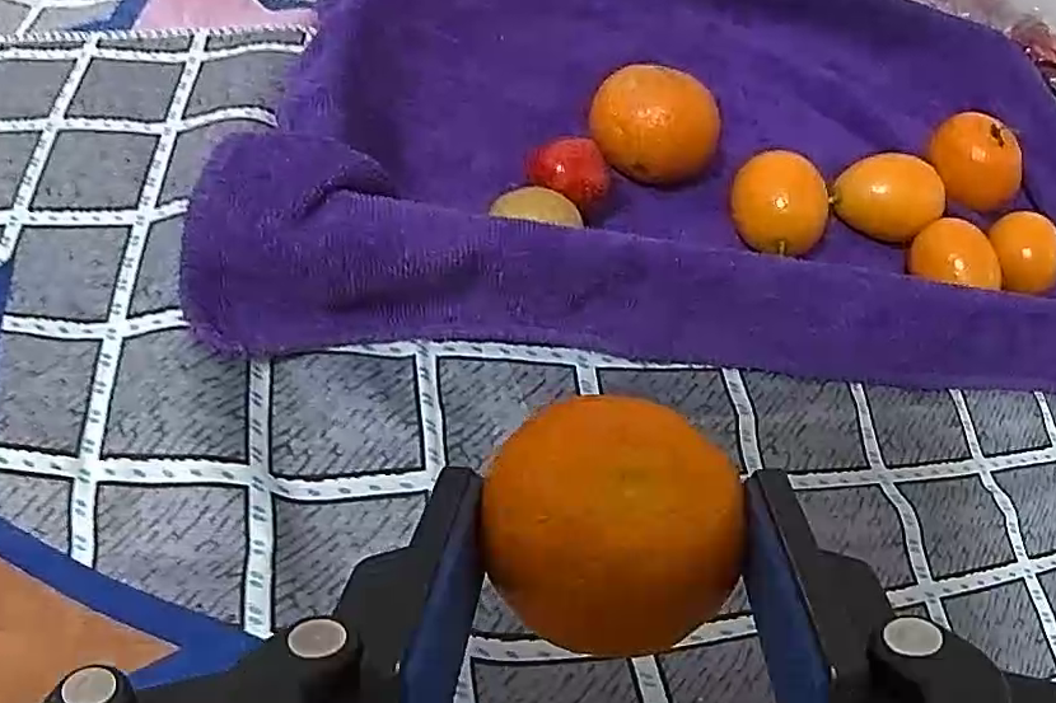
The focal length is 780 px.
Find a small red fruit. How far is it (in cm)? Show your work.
Position in the image: (571, 168)
Endpoints: (538, 148), (609, 189)
Size in pixels = √((609 - 538)² + (189 - 148)²) = 82 px
Actual size ≈ 2.3 cm
Depth = focal length × actual size / size in pixels = 780 × 2.3 / 82 = 21.9 cm
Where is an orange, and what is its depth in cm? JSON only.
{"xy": [613, 518], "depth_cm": 10.0}
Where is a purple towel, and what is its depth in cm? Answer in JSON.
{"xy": [472, 13], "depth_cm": 28.1}
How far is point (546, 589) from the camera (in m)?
0.101
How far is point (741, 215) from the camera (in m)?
0.237
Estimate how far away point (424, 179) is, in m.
0.223
